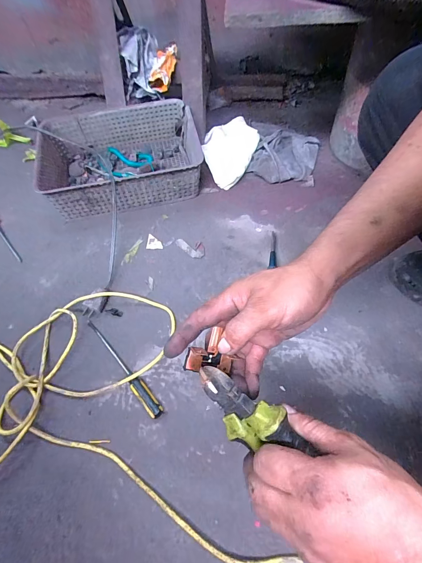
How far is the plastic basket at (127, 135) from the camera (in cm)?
68.2
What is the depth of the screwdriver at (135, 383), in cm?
47.4
